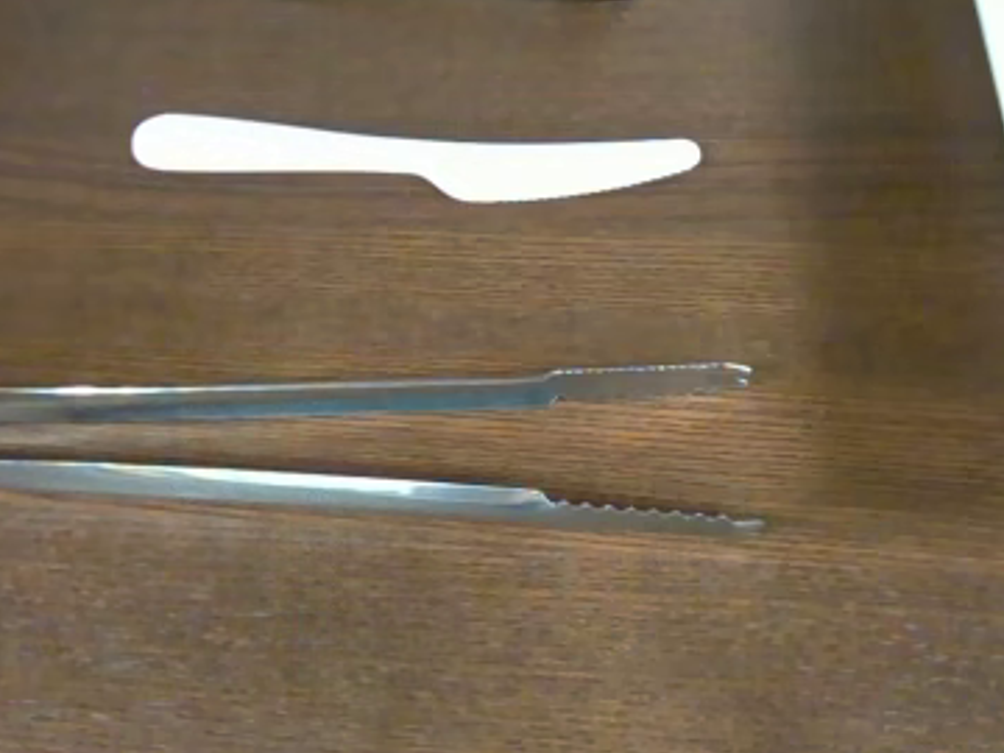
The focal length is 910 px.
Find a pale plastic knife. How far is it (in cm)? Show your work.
Location: (486, 171)
Edge pixels: (131, 148), (666, 175)
Size in pixels = √((666 − 131)² + (175 − 148)²) = 536 px
Real size ≈ 17.0 cm
Distance = focal length × real size ÷ size in pixels = 910 × 17.0 ÷ 536 = 28.9 cm
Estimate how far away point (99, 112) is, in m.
0.297
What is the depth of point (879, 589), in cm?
19.9
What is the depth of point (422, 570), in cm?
21.2
